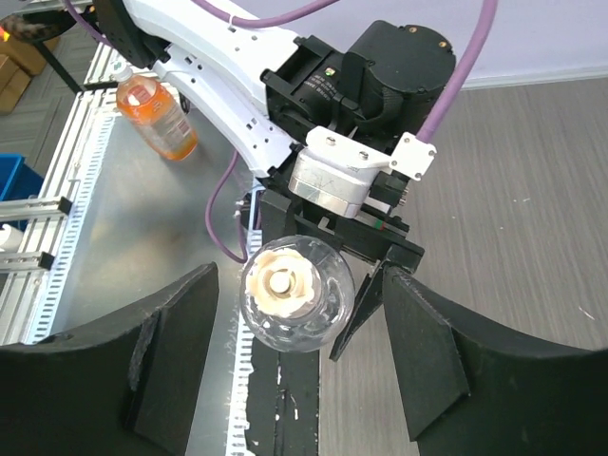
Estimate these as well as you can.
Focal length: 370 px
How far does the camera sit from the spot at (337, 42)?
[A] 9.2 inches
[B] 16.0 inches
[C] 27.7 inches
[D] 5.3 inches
C
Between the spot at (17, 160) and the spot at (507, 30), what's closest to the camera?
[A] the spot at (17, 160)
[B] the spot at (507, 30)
B
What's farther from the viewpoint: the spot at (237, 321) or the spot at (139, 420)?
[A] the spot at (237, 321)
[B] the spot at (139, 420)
A
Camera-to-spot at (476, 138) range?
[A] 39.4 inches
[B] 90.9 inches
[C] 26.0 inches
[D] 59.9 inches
C
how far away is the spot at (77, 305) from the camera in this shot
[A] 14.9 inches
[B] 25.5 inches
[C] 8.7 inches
B
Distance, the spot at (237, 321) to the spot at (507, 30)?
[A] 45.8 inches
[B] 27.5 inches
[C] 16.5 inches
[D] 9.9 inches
B
